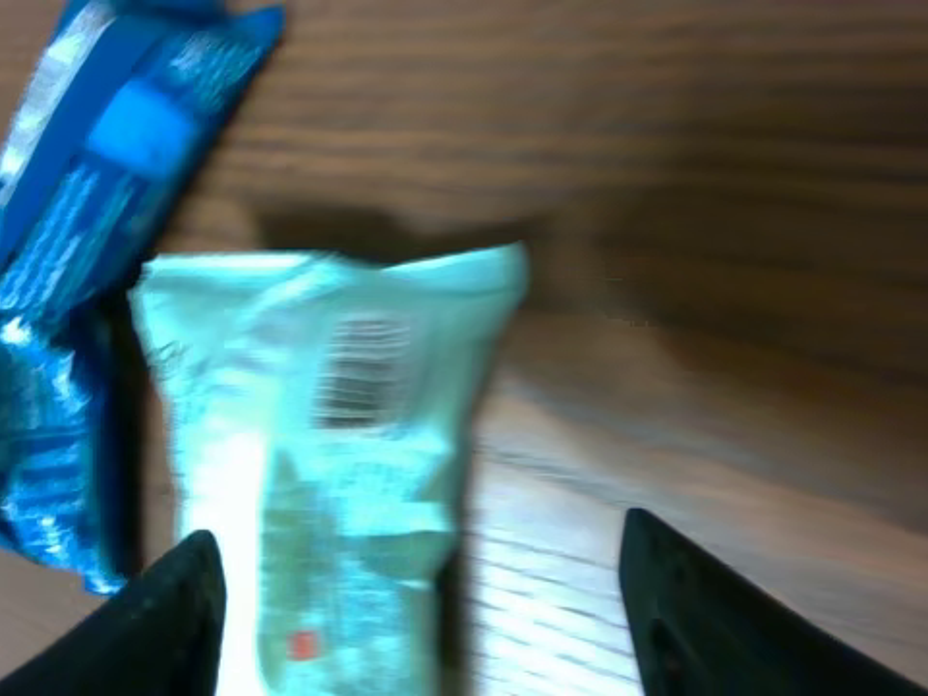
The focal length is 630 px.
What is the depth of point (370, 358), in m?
0.12
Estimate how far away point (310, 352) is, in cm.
12.0
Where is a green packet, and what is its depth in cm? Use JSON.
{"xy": [318, 350], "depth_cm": 12.0}
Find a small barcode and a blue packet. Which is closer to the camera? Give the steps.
Small barcode: at (360, 397), depth ≈ 11.8 cm
Blue packet: at (149, 60), depth ≈ 15.0 cm
Compare the depths: 11.8 < 15.0
Answer: small barcode
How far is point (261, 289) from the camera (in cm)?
13.2
